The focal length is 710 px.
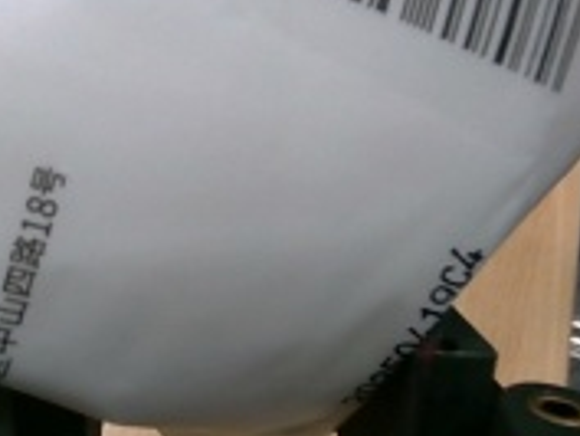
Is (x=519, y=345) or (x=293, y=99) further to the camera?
(x=519, y=345)

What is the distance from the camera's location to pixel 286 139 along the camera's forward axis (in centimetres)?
5.5

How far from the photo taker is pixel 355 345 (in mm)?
66

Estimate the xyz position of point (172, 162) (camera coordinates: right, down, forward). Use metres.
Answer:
(-0.009, -0.004, 0.052)

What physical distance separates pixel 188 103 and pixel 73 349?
0.071 ft

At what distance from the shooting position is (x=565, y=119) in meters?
0.06

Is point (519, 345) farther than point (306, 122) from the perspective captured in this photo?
Yes

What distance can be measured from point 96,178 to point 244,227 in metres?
0.01

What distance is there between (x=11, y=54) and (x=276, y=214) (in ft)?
0.07

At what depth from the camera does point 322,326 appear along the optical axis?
0.205 ft

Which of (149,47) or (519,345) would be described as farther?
(519,345)

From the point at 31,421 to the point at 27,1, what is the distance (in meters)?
0.04

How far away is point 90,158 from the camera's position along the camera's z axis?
1.96 inches

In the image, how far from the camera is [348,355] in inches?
2.60

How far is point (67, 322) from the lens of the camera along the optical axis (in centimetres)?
5.3

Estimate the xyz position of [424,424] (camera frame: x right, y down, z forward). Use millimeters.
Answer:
(13, 20, 73)

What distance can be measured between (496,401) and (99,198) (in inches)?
1.75

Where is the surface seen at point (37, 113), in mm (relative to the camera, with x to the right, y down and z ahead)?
(-17, -7, 48)

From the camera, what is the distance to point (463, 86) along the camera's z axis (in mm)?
60

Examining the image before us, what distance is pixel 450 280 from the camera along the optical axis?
0.216 feet

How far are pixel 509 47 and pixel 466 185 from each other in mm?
11
